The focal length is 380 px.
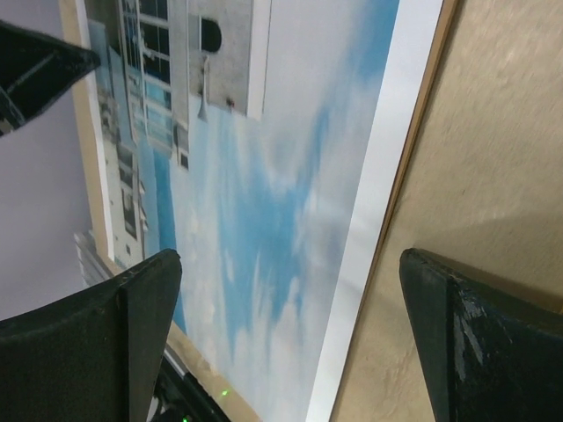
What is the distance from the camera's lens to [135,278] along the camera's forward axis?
0.109 m

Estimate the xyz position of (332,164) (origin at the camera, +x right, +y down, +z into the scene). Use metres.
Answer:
(0.022, -0.020, 0.163)

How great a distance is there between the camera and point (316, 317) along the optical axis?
200 millimetres

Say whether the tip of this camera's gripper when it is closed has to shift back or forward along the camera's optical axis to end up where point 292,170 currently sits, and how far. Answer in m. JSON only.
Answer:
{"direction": "forward", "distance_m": 0.032}

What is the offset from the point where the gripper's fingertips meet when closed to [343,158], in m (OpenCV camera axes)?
(0.022, -0.039, 0.009)

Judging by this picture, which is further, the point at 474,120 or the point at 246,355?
the point at 246,355

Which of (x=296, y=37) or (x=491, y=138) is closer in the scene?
(x=491, y=138)

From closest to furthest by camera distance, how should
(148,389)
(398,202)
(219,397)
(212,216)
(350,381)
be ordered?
(148,389)
(398,202)
(350,381)
(212,216)
(219,397)

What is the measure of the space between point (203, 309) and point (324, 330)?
0.128 metres

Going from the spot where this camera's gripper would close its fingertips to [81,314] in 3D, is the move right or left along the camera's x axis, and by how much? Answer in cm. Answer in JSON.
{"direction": "left", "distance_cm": 4.7}

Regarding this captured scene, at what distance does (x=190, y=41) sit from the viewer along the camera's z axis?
21.2 cm

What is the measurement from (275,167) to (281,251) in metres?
0.046

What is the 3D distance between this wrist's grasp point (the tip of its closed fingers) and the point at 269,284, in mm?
77

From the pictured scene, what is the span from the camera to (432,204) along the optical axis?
0.448 feet

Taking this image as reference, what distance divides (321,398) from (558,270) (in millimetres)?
152

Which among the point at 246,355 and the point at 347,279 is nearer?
the point at 347,279

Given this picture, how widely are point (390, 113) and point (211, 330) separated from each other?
224mm

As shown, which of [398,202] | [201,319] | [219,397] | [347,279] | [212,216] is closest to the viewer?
[398,202]

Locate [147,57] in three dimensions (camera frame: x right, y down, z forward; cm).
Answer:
(-8.6, -9.9, 25.0)

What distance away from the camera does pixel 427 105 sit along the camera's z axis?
12.8 cm

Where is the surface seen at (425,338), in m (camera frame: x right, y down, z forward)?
(0.047, 0.042, 0.121)

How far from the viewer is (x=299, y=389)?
232 mm

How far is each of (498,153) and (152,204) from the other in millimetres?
256

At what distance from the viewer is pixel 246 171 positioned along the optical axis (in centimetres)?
20.8

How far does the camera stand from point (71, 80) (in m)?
0.282

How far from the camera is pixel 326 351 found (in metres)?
0.201
